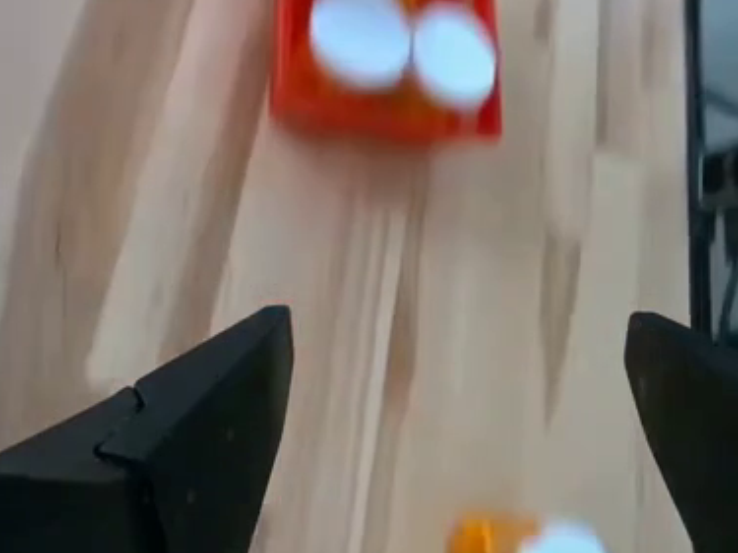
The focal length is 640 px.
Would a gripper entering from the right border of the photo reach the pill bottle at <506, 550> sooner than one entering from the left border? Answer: Yes
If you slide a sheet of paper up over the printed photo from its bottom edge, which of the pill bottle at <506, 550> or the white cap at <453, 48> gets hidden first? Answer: The pill bottle
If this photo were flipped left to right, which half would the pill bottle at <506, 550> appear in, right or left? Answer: Left
